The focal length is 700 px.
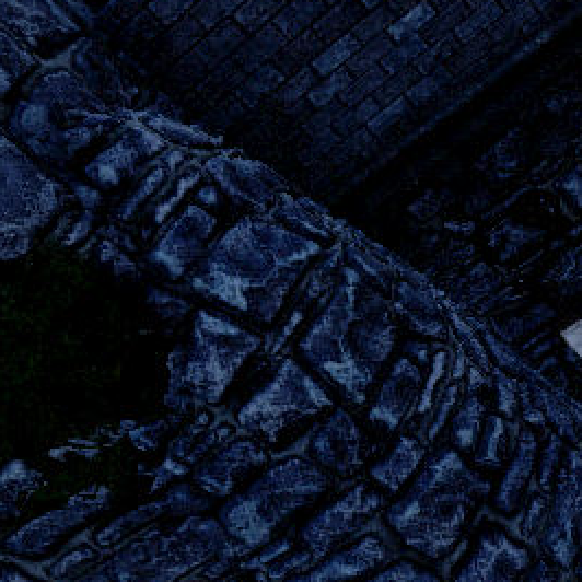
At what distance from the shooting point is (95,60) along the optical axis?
5.72 meters

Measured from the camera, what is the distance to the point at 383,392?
191 inches

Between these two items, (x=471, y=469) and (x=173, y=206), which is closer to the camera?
(x=173, y=206)

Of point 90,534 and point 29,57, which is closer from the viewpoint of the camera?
point 29,57

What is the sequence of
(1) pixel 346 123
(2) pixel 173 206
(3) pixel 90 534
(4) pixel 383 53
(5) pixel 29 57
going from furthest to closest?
1. (1) pixel 346 123
2. (4) pixel 383 53
3. (3) pixel 90 534
4. (5) pixel 29 57
5. (2) pixel 173 206

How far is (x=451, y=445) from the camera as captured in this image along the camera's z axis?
514 cm

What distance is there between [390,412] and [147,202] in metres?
2.11

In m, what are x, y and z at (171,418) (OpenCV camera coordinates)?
(-0.70, 0.79, 4.79)

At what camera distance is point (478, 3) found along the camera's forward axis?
226 inches

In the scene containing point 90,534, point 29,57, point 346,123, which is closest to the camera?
point 29,57

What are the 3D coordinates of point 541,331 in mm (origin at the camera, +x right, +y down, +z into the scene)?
(3152, 516, 8411)

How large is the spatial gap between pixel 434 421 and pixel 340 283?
125 cm

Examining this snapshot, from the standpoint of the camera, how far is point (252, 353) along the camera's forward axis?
4571 millimetres

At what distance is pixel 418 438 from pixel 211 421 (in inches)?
56.8

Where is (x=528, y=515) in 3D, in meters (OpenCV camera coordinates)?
(1.88, 1.76, 5.41)

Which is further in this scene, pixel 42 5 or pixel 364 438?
pixel 42 5

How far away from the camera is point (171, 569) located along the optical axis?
5.70 meters

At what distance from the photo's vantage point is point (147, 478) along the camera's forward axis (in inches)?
202

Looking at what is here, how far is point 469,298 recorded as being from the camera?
8169 millimetres

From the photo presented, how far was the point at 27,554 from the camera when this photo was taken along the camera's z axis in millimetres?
5597

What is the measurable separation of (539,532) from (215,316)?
3.09 m

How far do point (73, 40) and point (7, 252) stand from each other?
7.29 ft

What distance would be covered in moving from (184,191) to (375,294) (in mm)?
1450
